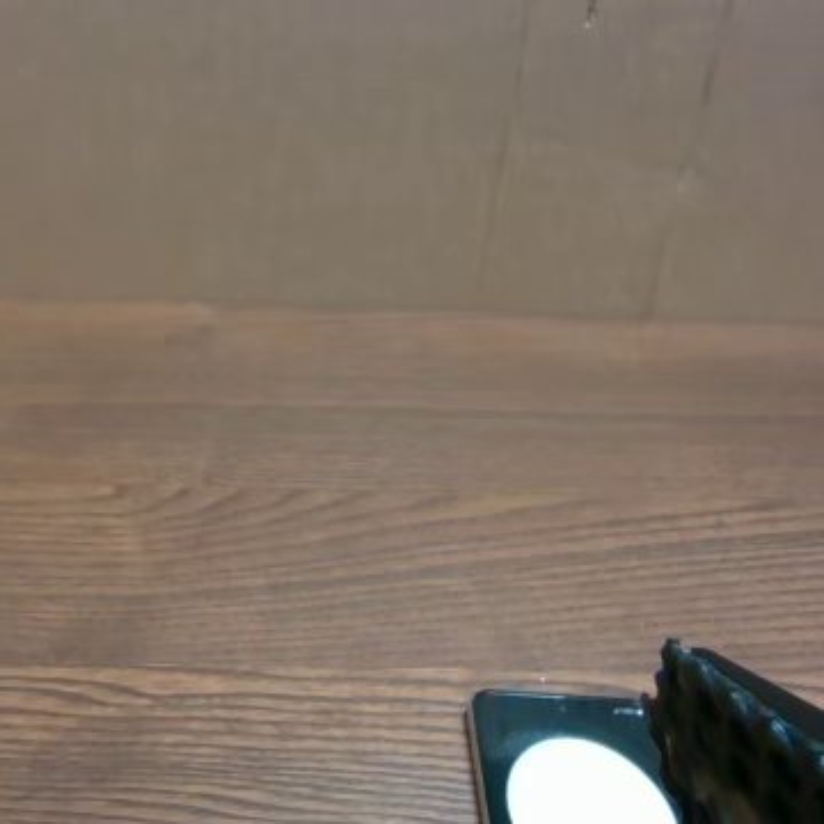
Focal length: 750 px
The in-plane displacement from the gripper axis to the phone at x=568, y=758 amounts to 9.3 centimetres right and 15.7 centimetres down.
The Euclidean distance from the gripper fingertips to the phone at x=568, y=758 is 21.5 centimetres.
